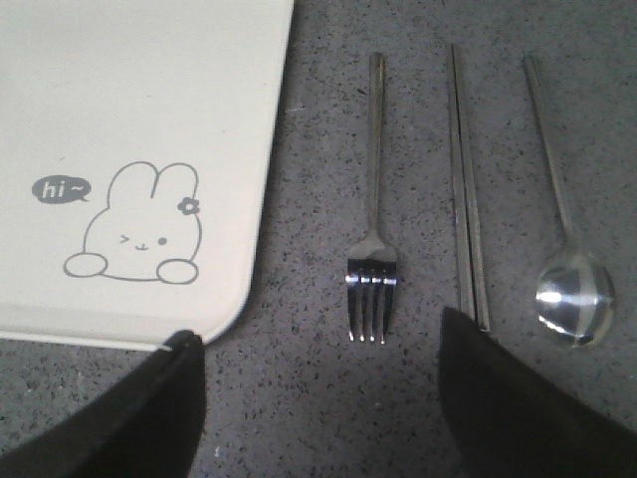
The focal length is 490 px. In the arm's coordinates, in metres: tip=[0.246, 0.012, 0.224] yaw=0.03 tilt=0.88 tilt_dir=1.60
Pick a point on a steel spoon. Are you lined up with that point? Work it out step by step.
Steel spoon: at (575, 293)
Where the gripper would land, going straight down: (330, 429)
Gap right in the image ≈ 0.121 m
Gap up in the image ≈ 0.059 m
Image right, in the arm's axes = (cos(yaw), sin(yaw)) = (cos(0.03), sin(0.03)) = (1.000, 0.030)
Image up, in the arm's axes = (-sin(yaw), cos(yaw)) = (-0.030, 1.000)
Move = gap right · image right + gap up · image up = 0.121 · (1.000, 0.030) + 0.059 · (-0.030, 1.000) = (0.119, 0.063) m
New position = tip + move = (0.246, 0.012) + (0.119, 0.063) = (0.365, 0.075) m
Distance to move = √(0.119² + 0.063²) = 0.135 m
Lined up (within 0.02 m)? 0.135 ≥ 0.02, so no
